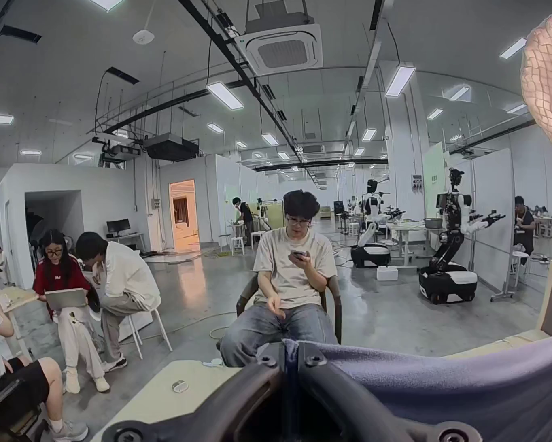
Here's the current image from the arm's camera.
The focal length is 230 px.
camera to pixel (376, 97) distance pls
About 5.663 meters
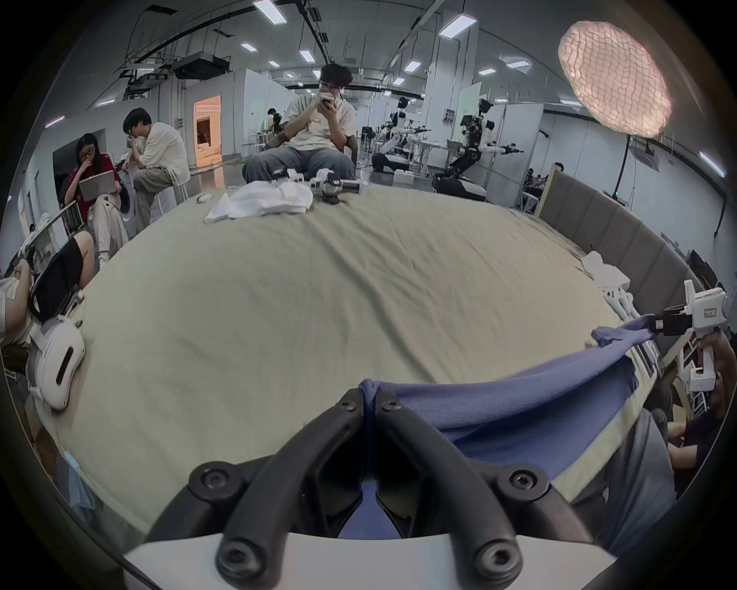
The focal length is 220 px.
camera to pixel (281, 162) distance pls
About 0.983 meters
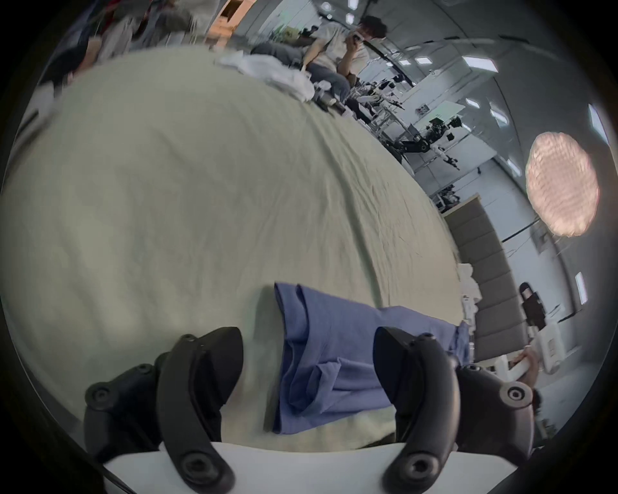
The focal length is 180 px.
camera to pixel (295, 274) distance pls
About 0.173 meters
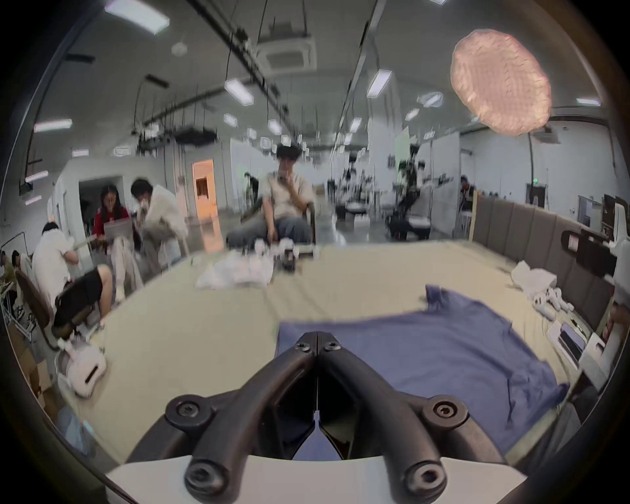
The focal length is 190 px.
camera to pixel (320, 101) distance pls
About 5.671 meters
